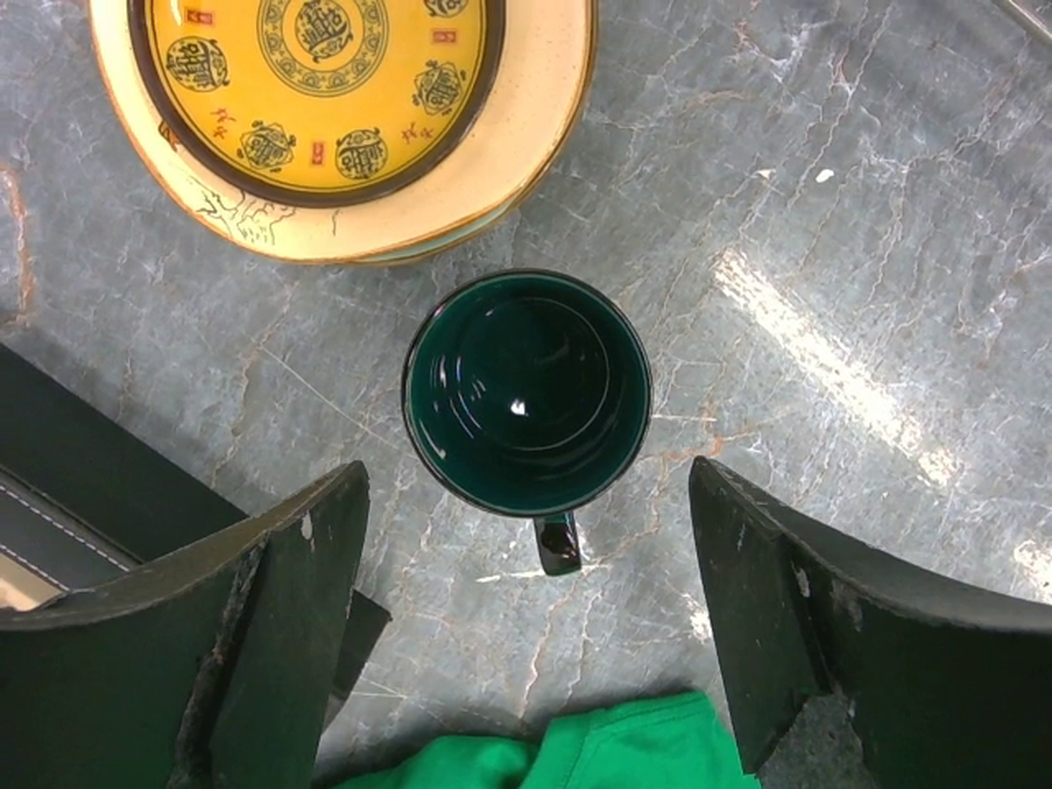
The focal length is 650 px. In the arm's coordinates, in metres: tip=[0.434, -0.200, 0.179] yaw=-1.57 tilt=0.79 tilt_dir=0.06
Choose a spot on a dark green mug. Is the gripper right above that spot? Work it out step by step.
Dark green mug: pixel (528, 370)
Going straight down, the gripper lands at: (552, 404)
Offset right in the image ≈ -0.012 m
Offset up in the image ≈ 0.016 m
Image right, in the arm's axes = (cos(yaw), sin(yaw)) = (cos(-1.57), sin(-1.57)) = (0.001, -1.000)
Image up, in the arm's axes = (-sin(yaw), cos(yaw)) = (1.000, 0.001)
Move = offset right × image right + offset up × image up = -0.012 × (0.001, -1.000) + 0.016 × (1.000, 0.001) = (0.016, 0.012) m
Target = tip + move = (0.434, -0.200) + (0.016, 0.012) = (0.450, -0.188) m
Length of the move = √(0.016² + 0.012²) = 0.02000 m
Lined up (within 0.02 m)? 0.02000 ≥ 0.02, so no
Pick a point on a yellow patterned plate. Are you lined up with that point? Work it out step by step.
Yellow patterned plate: pixel (326, 102)
Going straight down, the gripper lands at: (552, 404)
Offset right in the image ≈ -0.095 m
Offset up in the image ≈ 0.131 m
Image right, in the arm's axes = (cos(yaw), sin(yaw)) = (cos(-1.57), sin(-1.57)) = (0.001, -1.000)
Image up, in the arm's axes = (-sin(yaw), cos(yaw)) = (1.000, 0.001)
Move = offset right × image right + offset up × image up = -0.095 × (0.001, -1.000) + 0.131 × (1.000, 0.001) = (0.131, 0.095) m
Target = tip + move = (0.434, -0.200) + (0.131, 0.095) = (0.565, -0.105) m
Length of the move = √(0.131² + 0.095²) = 0.162 m
Lined up (within 0.02 m)? 0.162 ≥ 0.02, so no
